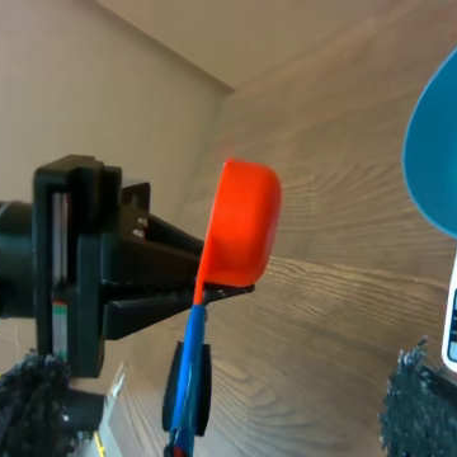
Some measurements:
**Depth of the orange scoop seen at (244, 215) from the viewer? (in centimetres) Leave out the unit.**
17

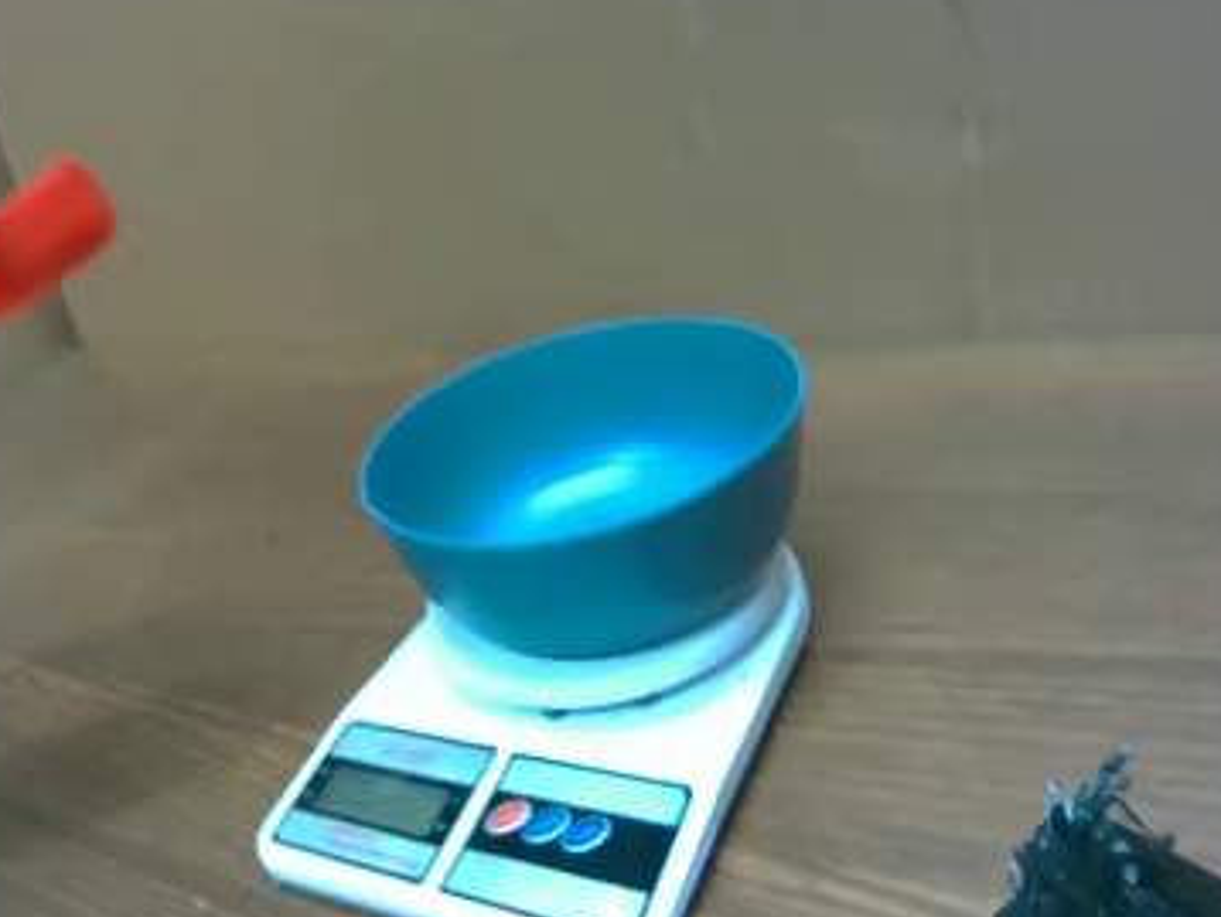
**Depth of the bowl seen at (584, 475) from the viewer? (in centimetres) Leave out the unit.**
48

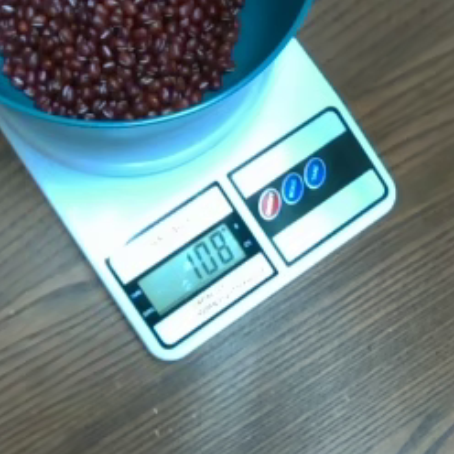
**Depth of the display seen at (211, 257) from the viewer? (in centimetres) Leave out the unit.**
29

